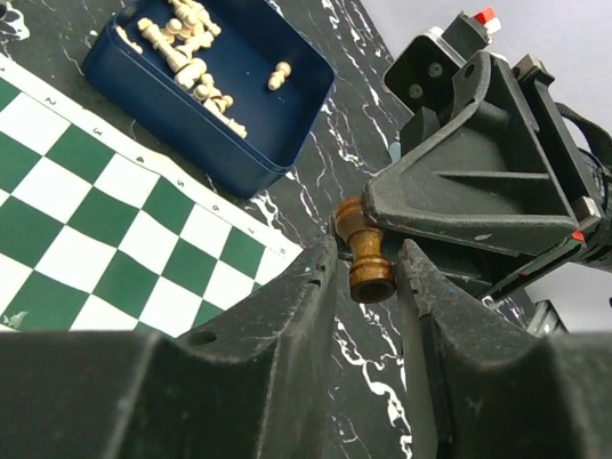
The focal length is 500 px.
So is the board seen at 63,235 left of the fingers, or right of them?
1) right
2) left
2
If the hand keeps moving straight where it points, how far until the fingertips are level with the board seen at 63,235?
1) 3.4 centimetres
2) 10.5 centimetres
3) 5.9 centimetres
2
